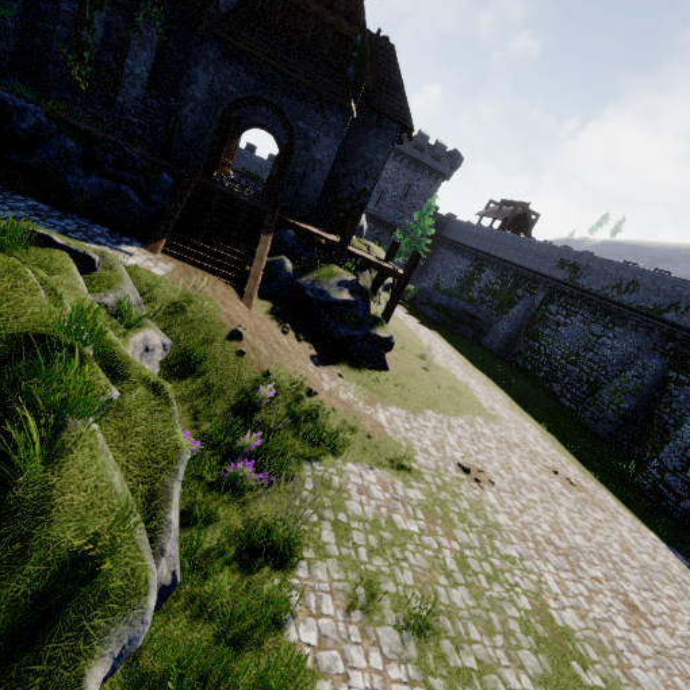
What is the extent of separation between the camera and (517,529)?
1127 centimetres

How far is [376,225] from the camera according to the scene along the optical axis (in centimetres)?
5450

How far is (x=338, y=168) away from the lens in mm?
21438

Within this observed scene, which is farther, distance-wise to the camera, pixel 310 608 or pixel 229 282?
pixel 229 282

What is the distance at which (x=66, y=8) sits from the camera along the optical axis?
1734 centimetres

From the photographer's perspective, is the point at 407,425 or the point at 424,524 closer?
the point at 424,524

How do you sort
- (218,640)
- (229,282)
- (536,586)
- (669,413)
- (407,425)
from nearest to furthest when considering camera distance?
(218,640), (536,586), (229,282), (407,425), (669,413)

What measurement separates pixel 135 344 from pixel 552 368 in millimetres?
32464

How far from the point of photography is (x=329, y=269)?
621 inches

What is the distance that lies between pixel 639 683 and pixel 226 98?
2078 centimetres

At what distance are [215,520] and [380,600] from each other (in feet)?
9.71

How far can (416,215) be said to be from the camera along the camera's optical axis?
4756cm

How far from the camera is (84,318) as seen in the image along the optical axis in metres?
5.20

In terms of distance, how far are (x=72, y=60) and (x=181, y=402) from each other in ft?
57.0

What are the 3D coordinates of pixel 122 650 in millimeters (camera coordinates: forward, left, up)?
(4000, 2122, -2903)

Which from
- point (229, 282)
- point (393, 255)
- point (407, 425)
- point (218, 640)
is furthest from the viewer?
point (393, 255)

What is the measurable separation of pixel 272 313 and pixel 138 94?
1277 centimetres

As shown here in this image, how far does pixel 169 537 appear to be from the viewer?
521 centimetres

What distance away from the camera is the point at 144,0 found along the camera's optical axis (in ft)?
57.6

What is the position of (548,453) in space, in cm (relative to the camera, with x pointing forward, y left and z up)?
(1821, -845, -455)

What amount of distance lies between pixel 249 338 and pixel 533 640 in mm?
9001

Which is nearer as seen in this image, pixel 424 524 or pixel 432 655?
pixel 432 655

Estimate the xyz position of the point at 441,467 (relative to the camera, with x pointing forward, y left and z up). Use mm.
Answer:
(12592, -2786, -3564)
